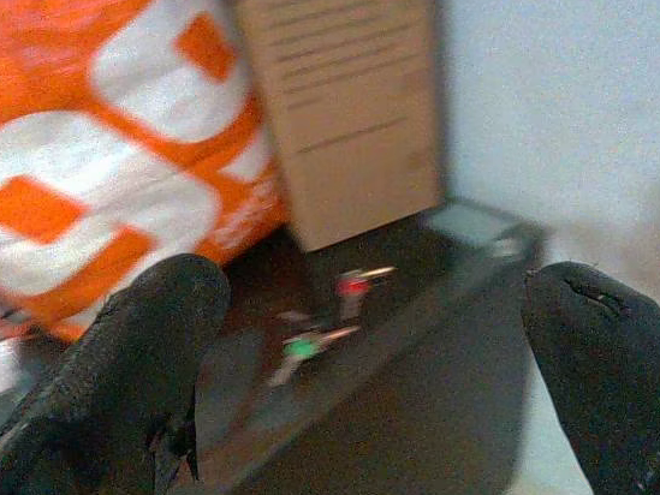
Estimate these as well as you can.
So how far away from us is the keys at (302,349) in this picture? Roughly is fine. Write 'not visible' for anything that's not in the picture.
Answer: 0.43 metres
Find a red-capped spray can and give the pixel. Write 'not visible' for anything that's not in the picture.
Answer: not visible
